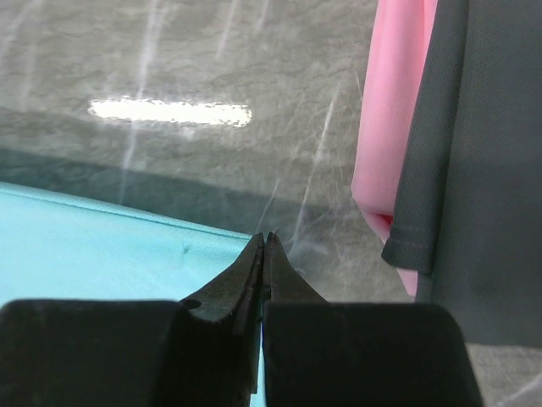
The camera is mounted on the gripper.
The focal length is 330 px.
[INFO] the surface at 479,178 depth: 0.13 m
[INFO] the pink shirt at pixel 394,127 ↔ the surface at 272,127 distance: 0.07 m
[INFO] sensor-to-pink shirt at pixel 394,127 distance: 0.16 m
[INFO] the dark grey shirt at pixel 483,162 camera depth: 0.13 m
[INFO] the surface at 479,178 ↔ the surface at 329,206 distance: 0.08 m
